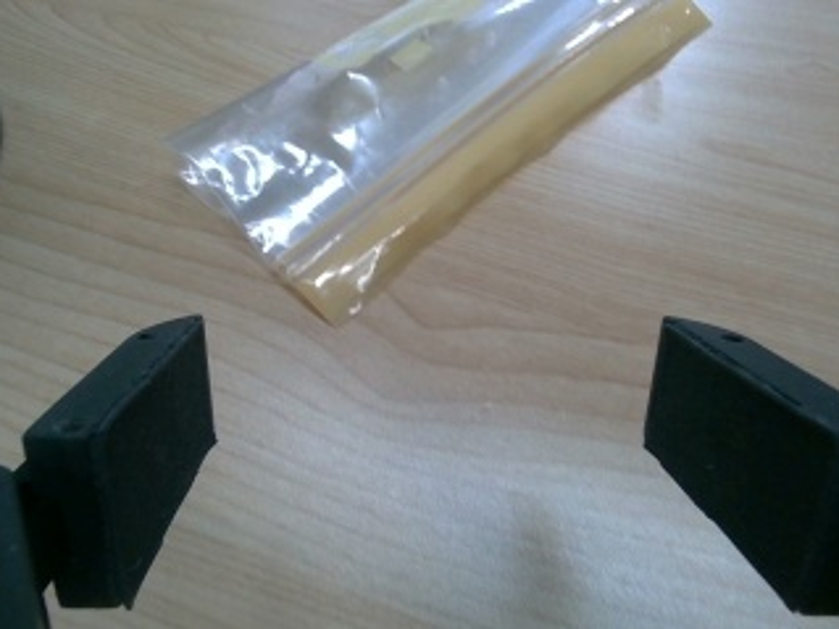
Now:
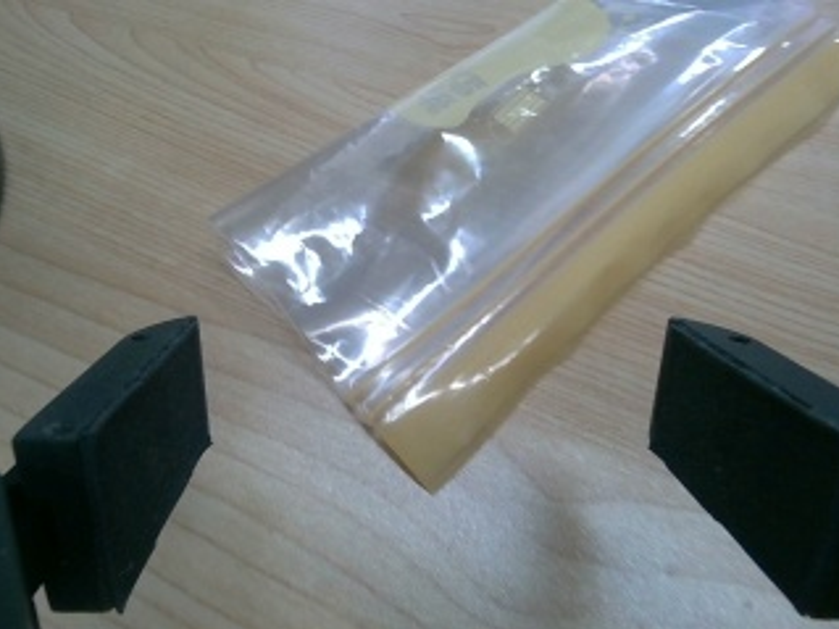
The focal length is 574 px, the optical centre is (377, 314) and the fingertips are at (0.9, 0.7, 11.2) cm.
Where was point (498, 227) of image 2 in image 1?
[392, 143]
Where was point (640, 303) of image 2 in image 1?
[507, 196]
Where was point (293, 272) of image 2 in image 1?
[229, 176]
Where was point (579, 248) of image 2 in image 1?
[455, 153]
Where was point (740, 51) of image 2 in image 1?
[596, 8]
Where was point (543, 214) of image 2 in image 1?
[428, 132]
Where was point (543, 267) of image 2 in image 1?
[425, 167]
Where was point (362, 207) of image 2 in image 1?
[284, 129]
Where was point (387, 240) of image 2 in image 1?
[304, 153]
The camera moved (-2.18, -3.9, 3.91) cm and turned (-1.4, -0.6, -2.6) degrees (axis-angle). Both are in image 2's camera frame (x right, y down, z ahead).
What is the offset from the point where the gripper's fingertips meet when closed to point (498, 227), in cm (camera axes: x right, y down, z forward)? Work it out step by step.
Same point in image 1: (392, 143)
Lens distortion: small
Corrected for the turn = (392, 143) rotated by (1.4, 0.6, 2.6) degrees = (406, 129)
Disparity in y = 129 - 227 = -98 px
Pixels from centre = 129 - 314 = -185 px
Depth = (focal length * move down - pixels from centre * move ahead) / disparity = (574 * (-3.9) - (-185) * 3.91) / (-98) = (-2238.6 - (-723.35)) / (-98) = -1515.25 / (-98) = 15.5 cm
Right of the camera = (x - centre x) * depth / focal length = (498 - 377) * 15.5 / 574 = 3.3 cm
Down from the camera = (y - centre y) * depth / focal length = (227 - 314) * 15.5 / 574 = -2.3 cm
From the fingertips = (right, down, depth) - fingertips = (3.3, -2.3, 15.5) - (0.9, 0.7, 11.2) = (2.4, -3.0, 4.3) cm
Between the fingers? no
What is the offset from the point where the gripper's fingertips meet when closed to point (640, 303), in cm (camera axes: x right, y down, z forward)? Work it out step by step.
Same point in image 1: (507, 196)
Lens distortion: small
Corrected for the turn = (507, 196) rotated by (1.4, 0.6, 2.6) degrees = (520, 187)
Disparity in x = 520 - 640 = -120 px
Pixels from centre = 520 - 377 = 143 px
Depth = (focal length * move right - pixels from centre * move ahead) / disparity = (574 * (-2.18) - 143 * 3.91) / (-120) = (-1251.32 - 559.13) / (-120) = -1810.45 / (-120) = 15.1 cm
Right of the camera = (x - centre x) * depth / focal length = (640 - 377) * 15.1 / 574 = 6.9 cm
Down from the camera = (y - centre y) * depth / focal length = (303 - 314) * 15.1 / 574 = -0.3 cm
From the fingertips = (right, down, depth) - fingertips = (6.9, -0.3, 15.1) - (0.9, 0.7, 11.2) = (6.0, -1.0, 3.9) cm
Between the fingers? no
